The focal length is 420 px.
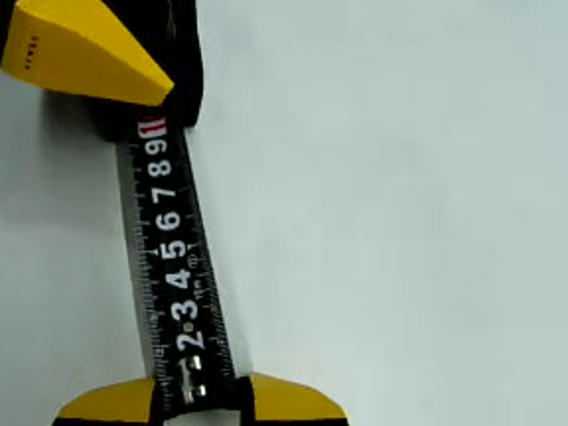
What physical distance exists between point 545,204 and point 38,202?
0.228 metres

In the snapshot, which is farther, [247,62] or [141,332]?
[247,62]

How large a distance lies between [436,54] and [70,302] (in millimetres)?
205

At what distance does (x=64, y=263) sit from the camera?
0.136 m

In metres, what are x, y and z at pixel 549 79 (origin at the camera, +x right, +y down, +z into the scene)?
(0.168, -0.074, 0.211)

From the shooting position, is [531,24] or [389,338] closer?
[389,338]

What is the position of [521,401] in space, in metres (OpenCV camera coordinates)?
(0.104, 0.080, 0.144)

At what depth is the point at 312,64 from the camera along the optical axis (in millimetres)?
184

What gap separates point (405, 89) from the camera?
0.611 ft

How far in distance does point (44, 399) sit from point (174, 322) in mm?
61

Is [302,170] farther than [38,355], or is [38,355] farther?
[302,170]

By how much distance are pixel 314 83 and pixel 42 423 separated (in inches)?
6.90

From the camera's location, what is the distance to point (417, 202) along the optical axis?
6.55 inches

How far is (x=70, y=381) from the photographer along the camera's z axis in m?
0.122

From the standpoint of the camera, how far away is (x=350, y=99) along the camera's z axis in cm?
17.9

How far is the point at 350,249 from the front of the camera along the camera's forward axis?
0.508ft

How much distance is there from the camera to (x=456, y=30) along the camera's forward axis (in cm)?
20.9

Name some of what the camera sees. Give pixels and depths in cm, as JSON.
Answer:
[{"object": "blade", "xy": [174, 290], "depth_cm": 11.5}]
